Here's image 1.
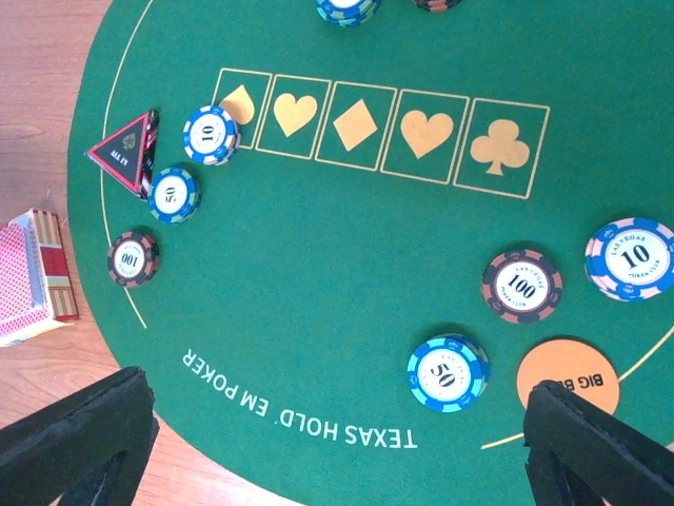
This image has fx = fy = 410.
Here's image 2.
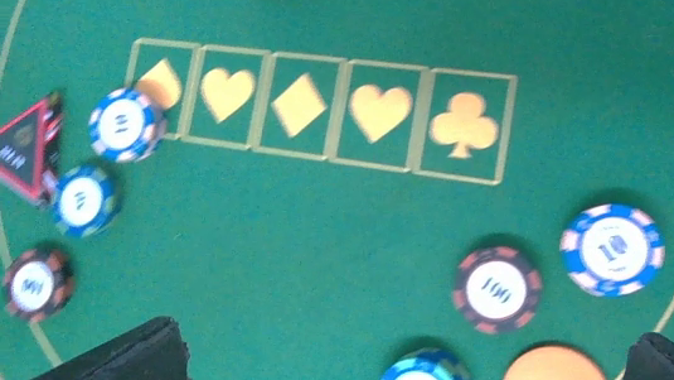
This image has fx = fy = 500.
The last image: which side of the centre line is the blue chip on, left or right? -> right
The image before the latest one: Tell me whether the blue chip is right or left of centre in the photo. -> right
